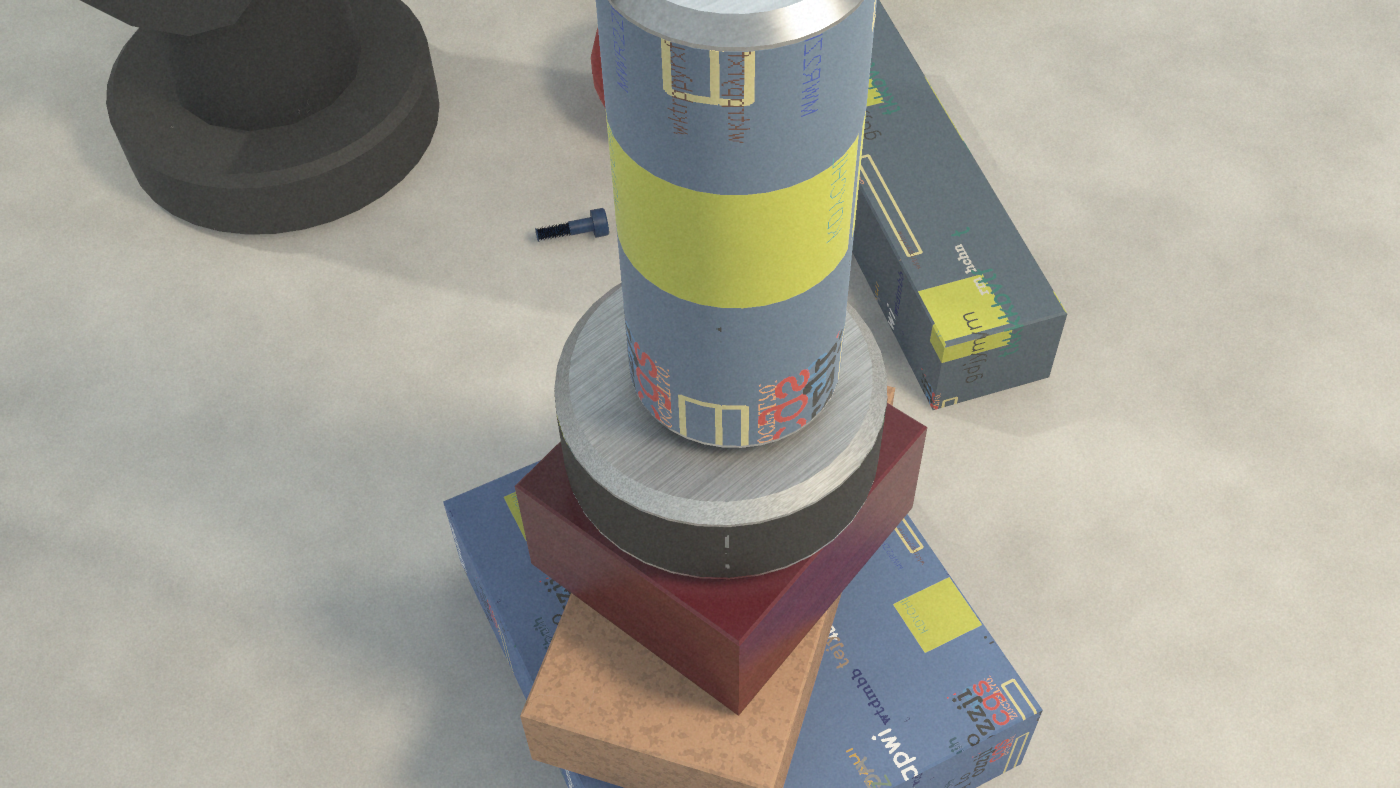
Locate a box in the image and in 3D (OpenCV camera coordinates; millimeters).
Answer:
[944, 244], at (90, -55, 560)

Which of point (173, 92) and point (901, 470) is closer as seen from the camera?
point (901, 470)

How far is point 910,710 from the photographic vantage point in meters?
0.450

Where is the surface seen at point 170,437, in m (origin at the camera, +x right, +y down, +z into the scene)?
(-0.197, 0.016, 0.564)

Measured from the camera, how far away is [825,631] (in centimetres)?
44.7

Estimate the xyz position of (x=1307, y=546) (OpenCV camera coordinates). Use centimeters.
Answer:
(21.2, 5.3, 52.9)

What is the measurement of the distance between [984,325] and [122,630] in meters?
0.316

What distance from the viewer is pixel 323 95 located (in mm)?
610

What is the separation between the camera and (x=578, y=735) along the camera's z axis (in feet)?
1.362

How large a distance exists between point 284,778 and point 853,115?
1.009ft

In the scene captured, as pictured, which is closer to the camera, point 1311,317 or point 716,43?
point 716,43

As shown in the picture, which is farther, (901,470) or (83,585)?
(83,585)

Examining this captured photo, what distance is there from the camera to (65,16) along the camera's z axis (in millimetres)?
702

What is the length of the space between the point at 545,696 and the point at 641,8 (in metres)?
0.217

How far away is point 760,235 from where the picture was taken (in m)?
0.305

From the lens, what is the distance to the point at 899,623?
18.38 inches

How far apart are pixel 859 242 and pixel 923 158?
0.134 ft

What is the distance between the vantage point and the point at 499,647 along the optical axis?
0.512 metres
